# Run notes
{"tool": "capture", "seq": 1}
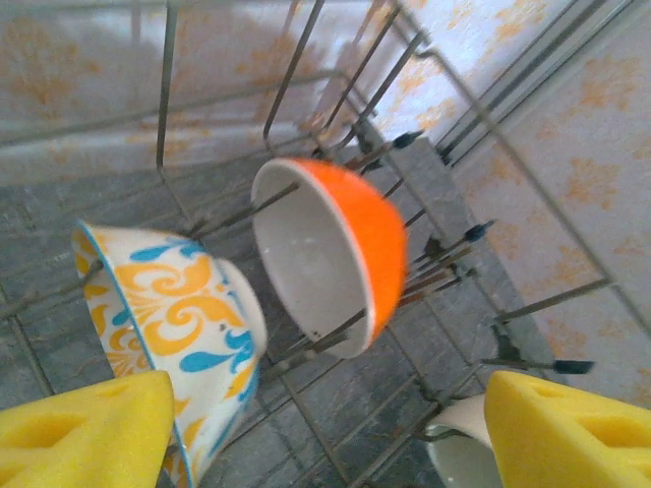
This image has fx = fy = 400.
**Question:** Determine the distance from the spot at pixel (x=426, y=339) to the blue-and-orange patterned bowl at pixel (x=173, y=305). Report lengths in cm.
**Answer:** 26.5 centimetres

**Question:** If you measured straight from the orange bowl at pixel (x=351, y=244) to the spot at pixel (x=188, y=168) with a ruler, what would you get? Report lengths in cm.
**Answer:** 21.0 centimetres

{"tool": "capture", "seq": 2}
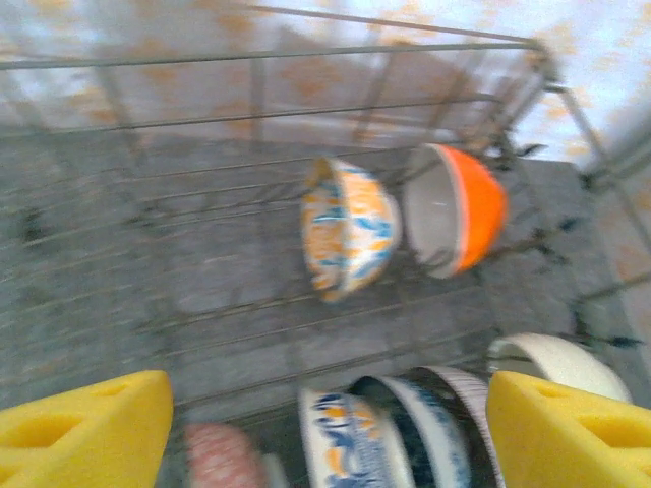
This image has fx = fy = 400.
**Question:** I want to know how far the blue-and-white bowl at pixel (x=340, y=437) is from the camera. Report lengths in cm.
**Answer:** 23.6 centimetres

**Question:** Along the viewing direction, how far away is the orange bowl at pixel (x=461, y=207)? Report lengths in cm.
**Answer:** 29.4 centimetres

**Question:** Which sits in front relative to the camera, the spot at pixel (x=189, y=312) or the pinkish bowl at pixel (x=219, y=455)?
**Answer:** The pinkish bowl at pixel (x=219, y=455)

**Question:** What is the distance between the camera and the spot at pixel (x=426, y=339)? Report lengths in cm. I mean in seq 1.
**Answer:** 35.1 centimetres

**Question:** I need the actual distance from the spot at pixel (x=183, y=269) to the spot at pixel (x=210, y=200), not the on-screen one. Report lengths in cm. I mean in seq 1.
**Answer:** 18.8 centimetres

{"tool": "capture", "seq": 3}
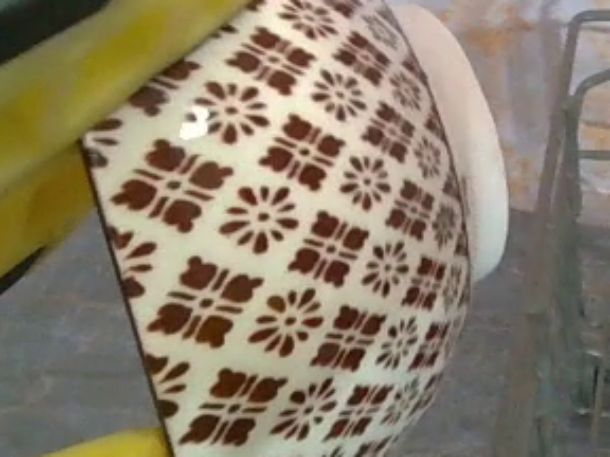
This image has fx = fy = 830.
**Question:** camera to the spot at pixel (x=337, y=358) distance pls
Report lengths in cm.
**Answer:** 9.8 centimetres

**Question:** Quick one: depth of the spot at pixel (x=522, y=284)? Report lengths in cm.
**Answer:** 53.9 centimetres

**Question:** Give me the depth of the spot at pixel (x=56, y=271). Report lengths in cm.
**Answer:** 67.1 centimetres

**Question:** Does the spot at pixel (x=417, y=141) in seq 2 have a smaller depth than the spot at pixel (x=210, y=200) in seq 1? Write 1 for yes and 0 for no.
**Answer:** 0

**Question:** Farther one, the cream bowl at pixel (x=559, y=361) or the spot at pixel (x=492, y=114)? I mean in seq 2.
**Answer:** The spot at pixel (x=492, y=114)

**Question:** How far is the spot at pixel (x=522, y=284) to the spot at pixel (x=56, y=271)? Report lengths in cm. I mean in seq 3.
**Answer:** 35.8 centimetres

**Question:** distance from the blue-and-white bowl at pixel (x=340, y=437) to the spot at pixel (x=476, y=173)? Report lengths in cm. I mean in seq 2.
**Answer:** 21.4 centimetres

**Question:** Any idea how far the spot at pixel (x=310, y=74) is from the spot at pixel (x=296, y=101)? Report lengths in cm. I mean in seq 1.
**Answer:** 2.7 centimetres

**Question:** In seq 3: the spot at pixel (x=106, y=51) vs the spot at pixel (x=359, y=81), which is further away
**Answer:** The spot at pixel (x=359, y=81)

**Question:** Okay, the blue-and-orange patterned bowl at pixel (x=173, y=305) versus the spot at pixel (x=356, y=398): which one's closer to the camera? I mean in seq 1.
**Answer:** The blue-and-orange patterned bowl at pixel (x=173, y=305)

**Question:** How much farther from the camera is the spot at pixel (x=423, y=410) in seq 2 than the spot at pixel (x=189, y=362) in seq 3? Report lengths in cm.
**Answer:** 16.9 centimetres

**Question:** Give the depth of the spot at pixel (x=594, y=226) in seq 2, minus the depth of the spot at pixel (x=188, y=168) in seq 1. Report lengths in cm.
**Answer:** 17.0 centimetres

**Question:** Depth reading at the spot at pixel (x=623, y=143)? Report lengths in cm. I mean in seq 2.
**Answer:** 50.2 centimetres

